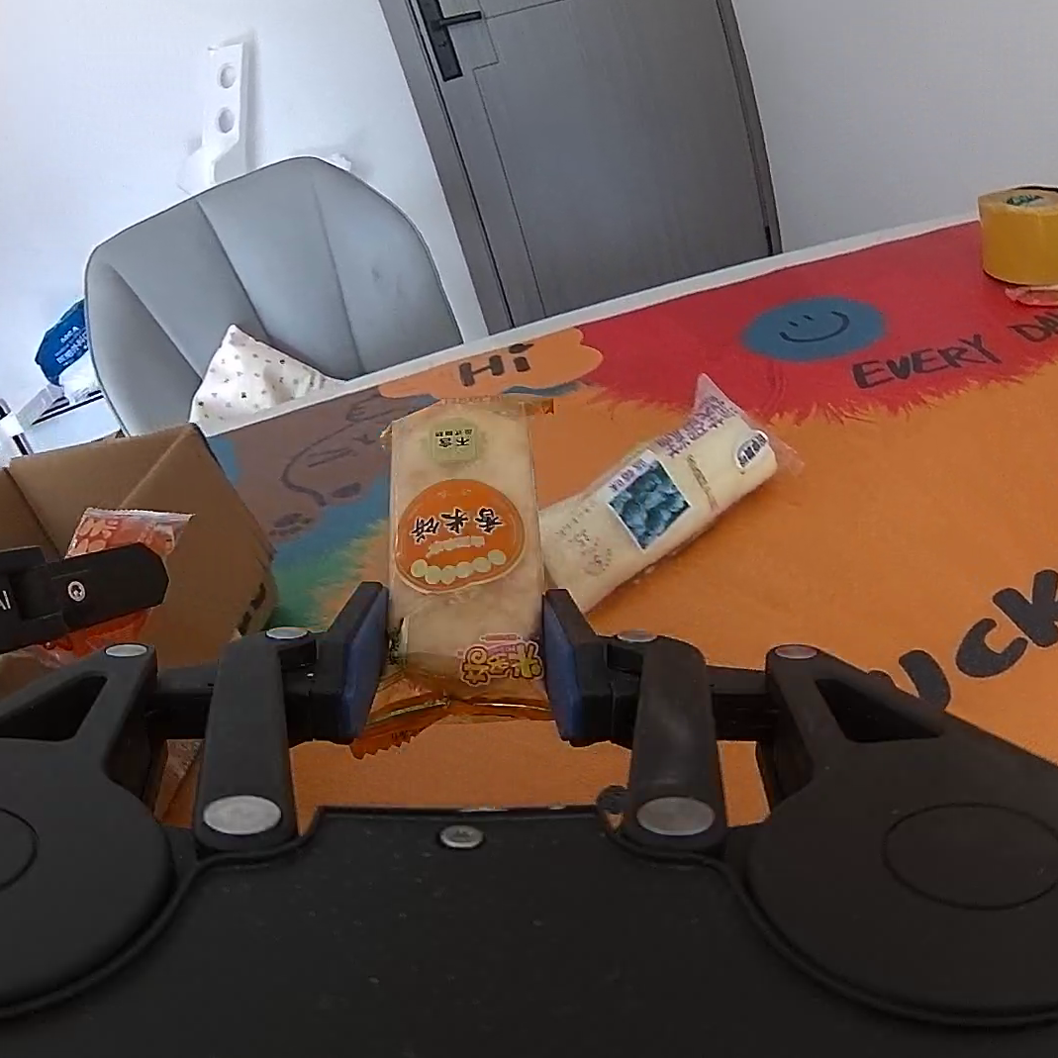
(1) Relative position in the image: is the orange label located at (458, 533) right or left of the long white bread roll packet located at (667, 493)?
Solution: Left.
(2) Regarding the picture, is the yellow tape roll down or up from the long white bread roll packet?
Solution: Up.
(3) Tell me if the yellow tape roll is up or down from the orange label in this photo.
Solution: Up.
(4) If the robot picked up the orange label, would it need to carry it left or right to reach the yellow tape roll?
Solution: Right.
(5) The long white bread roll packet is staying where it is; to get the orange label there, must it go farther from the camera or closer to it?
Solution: Farther.
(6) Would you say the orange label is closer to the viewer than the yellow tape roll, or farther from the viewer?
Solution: Closer.
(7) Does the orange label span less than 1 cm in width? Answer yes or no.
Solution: No.
